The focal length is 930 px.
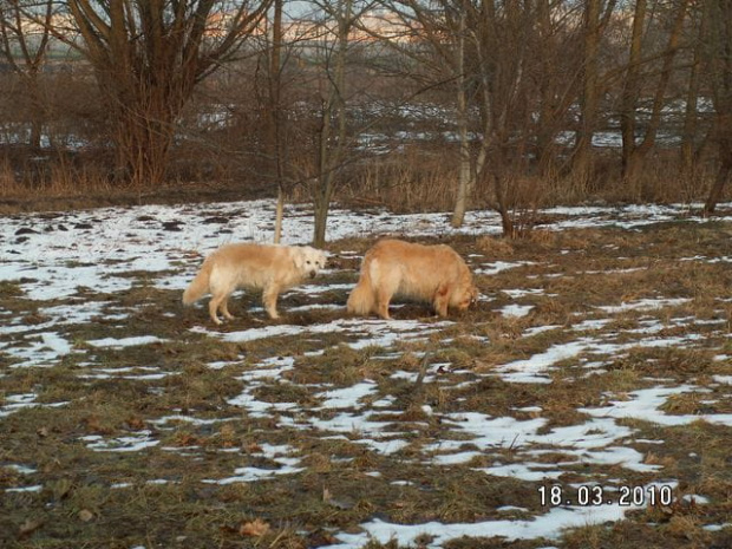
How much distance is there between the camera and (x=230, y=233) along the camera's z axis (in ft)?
54.7

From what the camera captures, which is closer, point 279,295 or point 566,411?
point 566,411

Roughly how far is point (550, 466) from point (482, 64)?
10789mm

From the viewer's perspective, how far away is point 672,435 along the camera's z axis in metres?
5.65

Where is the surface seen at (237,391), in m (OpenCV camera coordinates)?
(-0.97, 0.89, 7.08)

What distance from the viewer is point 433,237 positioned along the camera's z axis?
1555 centimetres

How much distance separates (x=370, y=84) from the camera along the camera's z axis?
16.5m

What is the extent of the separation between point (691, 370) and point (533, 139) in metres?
12.5

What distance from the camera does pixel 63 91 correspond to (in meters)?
25.1

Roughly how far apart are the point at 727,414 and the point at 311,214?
1403 cm

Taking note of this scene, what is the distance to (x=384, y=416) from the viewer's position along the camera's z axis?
20.9ft

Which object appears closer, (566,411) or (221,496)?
(221,496)

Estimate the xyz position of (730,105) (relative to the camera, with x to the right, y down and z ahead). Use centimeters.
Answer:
(619, -287, 1588)

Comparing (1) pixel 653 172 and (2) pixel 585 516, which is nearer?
(2) pixel 585 516

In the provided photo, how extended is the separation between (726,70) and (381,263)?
8.73m

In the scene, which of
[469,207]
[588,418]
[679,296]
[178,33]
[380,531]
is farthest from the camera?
[178,33]

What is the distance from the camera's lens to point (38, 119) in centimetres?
2531

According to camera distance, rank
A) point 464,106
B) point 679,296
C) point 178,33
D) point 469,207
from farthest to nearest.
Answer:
point 178,33 → point 469,207 → point 464,106 → point 679,296

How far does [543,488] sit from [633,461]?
69cm

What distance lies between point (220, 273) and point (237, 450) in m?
4.39

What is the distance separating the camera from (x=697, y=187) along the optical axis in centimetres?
2011

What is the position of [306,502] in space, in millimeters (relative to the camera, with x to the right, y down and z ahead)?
(-300, 1146, 4703)

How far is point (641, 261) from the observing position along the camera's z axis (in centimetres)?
1259
